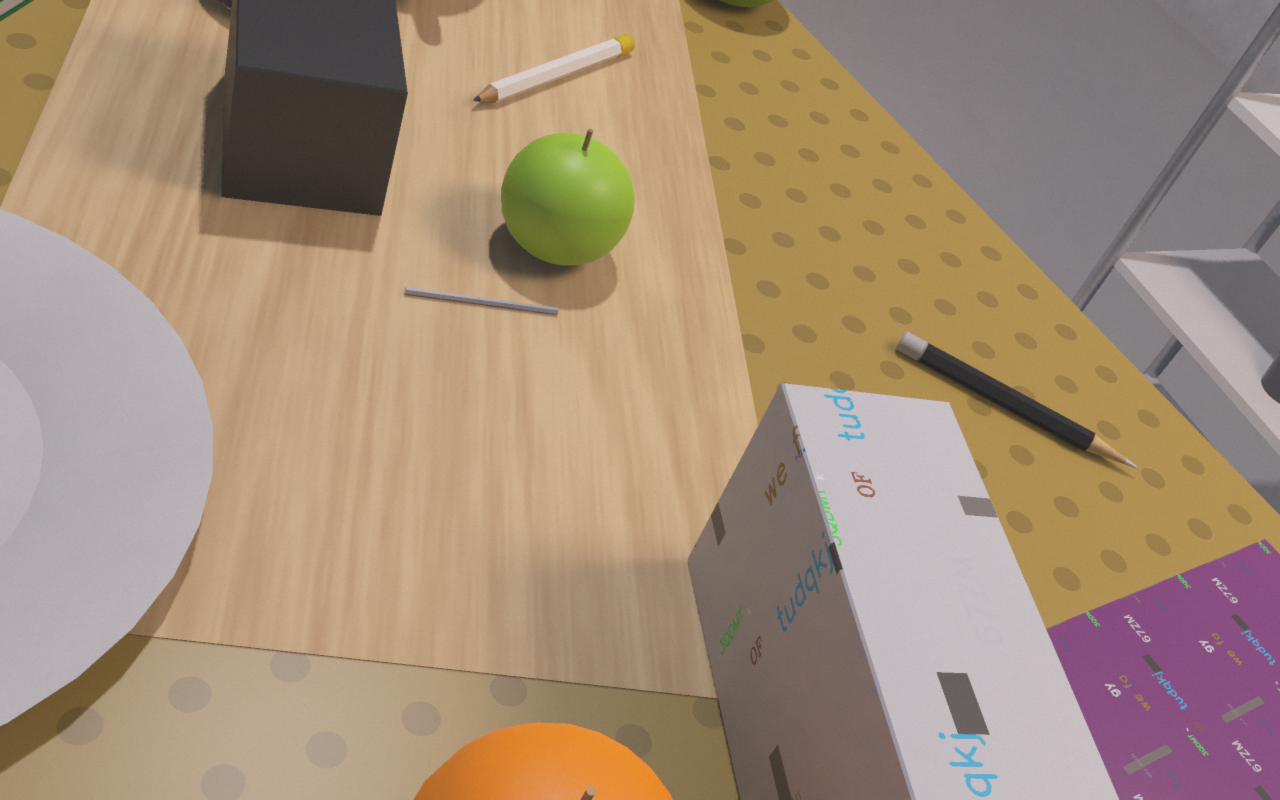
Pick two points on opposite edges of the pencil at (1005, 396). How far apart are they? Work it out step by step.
True span: about 12.5 cm
Edge pixels: (900, 339), (1136, 467)
Span in the image = sqrt((1136 - 900)^2 + (467 - 339)^2) = 268 px
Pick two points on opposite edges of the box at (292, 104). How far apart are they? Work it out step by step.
True span: about 7.2 cm
Edge pixels: (224, 103), (404, 108)
Span in the image = sqrt((404 - 224)^2 + (108 - 103)^2) = 180 px
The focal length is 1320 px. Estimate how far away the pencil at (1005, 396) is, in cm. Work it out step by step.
Depth = focal length * true span / span in the image = 1320 * 12.5 / 268 = 61.6 cm
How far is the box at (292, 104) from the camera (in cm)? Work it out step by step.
Depth = focal length * true span / span in the image = 1320 * 7.2 / 180 = 52.8 cm
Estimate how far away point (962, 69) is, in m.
2.84
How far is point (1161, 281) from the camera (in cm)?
151.8
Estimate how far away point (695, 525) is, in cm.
51.7
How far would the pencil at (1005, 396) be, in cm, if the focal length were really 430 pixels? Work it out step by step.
Depth = focal length * true span / span in the image = 430 * 12.5 / 268 = 20.1 cm
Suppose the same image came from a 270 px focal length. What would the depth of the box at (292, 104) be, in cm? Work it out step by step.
Depth = focal length * true span / span in the image = 270 * 7.2 / 180 = 10.8 cm
